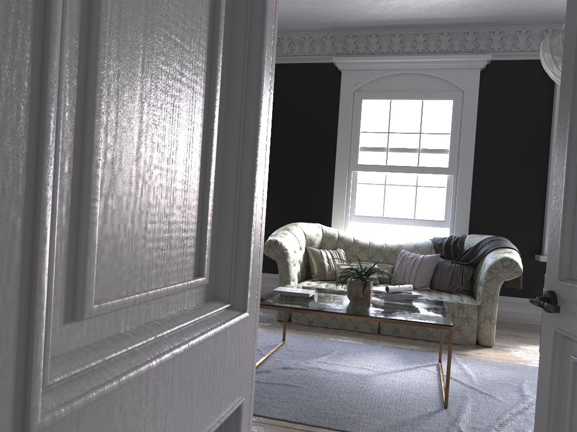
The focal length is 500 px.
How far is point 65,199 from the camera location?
1.62 feet

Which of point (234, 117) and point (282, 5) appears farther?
point (282, 5)

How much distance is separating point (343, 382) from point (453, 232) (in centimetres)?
366

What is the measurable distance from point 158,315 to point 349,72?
6.80 meters

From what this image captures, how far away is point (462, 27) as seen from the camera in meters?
6.67

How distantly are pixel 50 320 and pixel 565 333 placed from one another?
5.49 feet

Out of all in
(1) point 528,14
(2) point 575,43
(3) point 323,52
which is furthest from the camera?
(3) point 323,52

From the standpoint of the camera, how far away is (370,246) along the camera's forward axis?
21.2 feet

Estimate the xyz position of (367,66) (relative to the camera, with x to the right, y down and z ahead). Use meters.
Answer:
(1.09, -2.21, 6.90)

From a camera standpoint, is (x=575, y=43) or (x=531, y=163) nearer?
(x=575, y=43)

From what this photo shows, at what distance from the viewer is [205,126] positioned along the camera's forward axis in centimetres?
80

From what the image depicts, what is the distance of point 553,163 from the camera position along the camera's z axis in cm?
636

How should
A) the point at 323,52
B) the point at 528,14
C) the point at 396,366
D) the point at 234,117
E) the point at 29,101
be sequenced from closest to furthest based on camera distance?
1. the point at 29,101
2. the point at 234,117
3. the point at 396,366
4. the point at 528,14
5. the point at 323,52

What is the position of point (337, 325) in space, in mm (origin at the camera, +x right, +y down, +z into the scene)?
(543, 1103, 5501)

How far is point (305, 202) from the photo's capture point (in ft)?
24.1

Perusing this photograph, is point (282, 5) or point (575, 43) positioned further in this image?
point (282, 5)

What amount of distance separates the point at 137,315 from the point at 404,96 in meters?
6.74

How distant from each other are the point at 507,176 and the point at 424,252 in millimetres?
1615

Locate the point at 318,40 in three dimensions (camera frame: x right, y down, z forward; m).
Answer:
(0.43, -2.68, 7.22)

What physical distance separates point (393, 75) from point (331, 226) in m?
2.26

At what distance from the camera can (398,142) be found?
6.91 meters

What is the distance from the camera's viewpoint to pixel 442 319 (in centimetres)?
352

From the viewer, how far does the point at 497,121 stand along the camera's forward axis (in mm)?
6660
